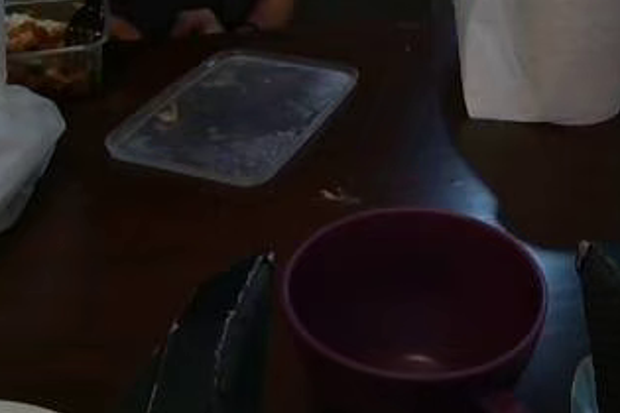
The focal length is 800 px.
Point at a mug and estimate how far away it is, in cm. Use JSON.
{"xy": [416, 305], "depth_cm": 32.5}
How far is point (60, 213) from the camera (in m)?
0.441
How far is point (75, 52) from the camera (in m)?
0.540
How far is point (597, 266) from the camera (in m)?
0.101
